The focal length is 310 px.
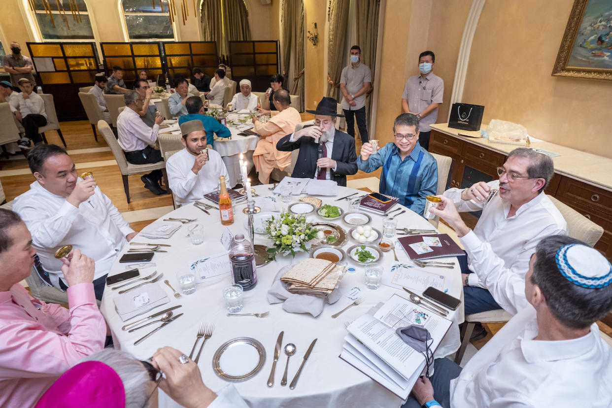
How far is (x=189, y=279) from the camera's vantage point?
58.1 inches

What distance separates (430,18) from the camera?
4773 mm

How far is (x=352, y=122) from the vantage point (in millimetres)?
6664

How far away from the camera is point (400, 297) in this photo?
1.39m

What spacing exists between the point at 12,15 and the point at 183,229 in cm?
1173

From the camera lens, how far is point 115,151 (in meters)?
3.78

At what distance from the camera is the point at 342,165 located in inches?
118

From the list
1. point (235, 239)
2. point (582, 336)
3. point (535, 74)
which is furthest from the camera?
point (535, 74)

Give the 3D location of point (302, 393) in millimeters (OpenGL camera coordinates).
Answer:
(-11, -626, -1024)

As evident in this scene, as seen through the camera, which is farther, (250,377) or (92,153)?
(92,153)

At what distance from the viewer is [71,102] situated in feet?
30.0

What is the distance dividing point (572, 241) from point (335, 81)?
7480 mm

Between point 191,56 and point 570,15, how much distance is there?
10384mm

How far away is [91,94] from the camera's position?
6492 millimetres

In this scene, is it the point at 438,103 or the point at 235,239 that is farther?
the point at 438,103

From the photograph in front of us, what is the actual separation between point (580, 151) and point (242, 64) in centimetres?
1014

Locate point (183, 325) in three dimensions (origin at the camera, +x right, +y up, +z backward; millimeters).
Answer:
(-505, -499, -1273)

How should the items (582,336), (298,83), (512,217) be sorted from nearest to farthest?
(582,336) → (512,217) → (298,83)

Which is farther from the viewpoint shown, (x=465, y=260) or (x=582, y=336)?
(x=465, y=260)

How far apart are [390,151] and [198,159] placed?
5.49 feet

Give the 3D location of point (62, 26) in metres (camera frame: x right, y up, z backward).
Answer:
(-7.49, 5.46, -9.55)

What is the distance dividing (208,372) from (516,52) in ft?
14.8

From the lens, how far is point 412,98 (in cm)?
480
